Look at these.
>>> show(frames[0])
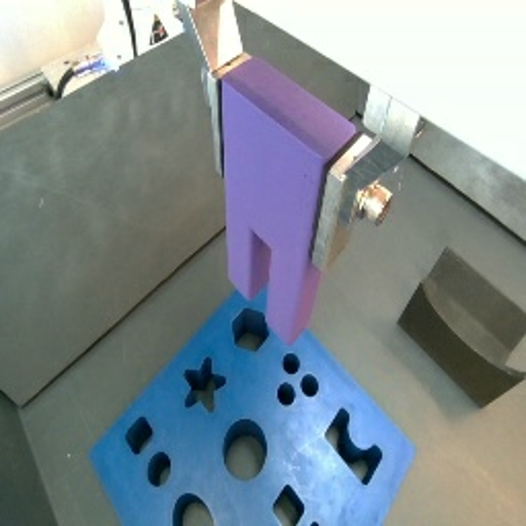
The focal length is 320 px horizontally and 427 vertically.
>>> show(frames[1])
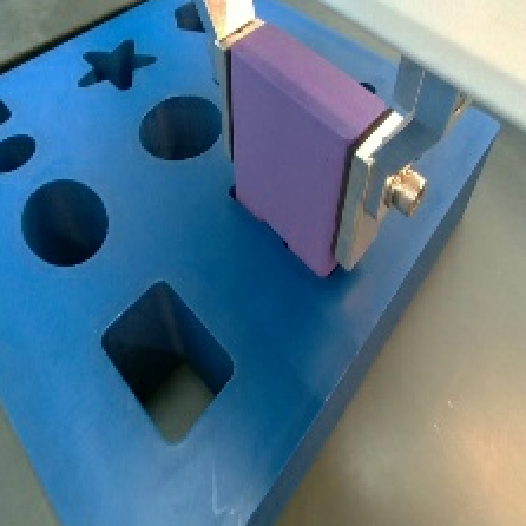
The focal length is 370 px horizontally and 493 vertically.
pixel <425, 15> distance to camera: 6.7 cm
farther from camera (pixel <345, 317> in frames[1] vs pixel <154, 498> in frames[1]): pixel <345, 317> in frames[1]
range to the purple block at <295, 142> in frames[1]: 12.1 cm
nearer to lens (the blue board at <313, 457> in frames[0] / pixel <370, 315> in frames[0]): the blue board at <313, 457> in frames[0]
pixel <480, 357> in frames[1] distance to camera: 18.5 cm
